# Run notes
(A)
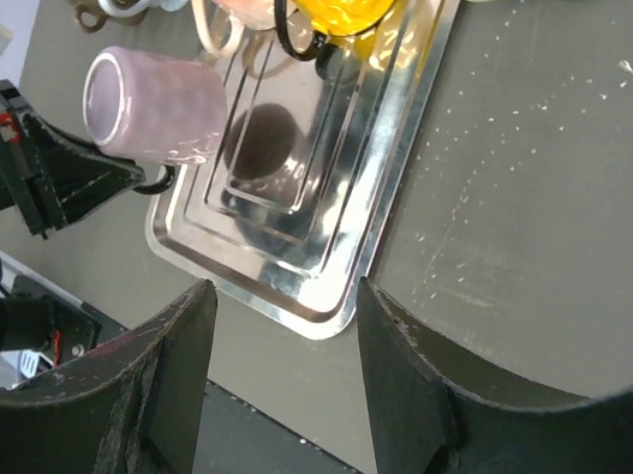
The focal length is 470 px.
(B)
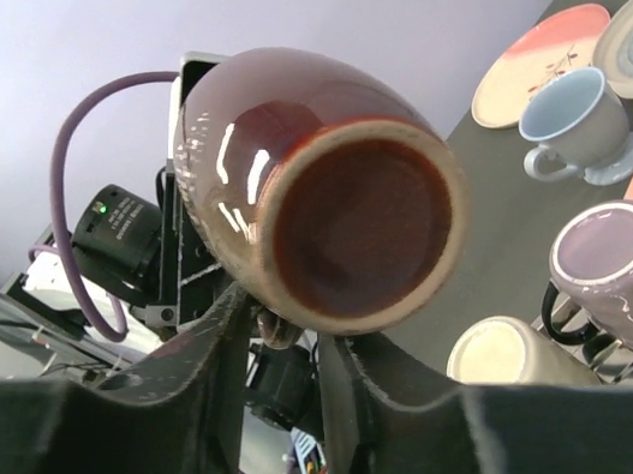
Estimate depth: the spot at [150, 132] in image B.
Approximately 71.8 cm.

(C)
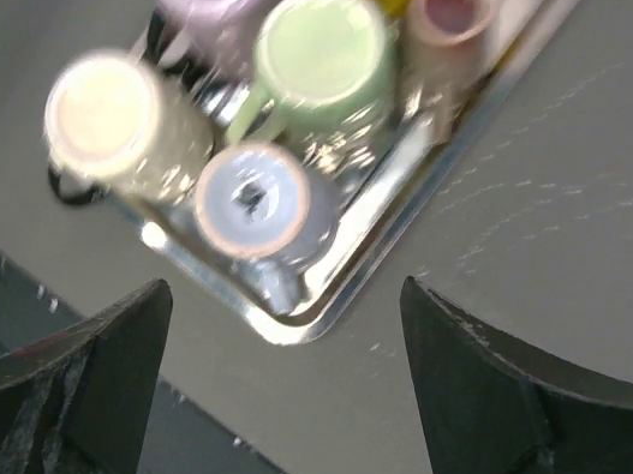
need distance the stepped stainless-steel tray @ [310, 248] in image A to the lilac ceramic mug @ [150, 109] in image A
My estimate is 16.4 cm.

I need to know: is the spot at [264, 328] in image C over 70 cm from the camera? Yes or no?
No

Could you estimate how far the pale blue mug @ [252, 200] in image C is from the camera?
It's roughly 26.3 cm from the lens.

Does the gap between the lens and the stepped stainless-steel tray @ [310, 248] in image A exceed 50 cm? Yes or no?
No

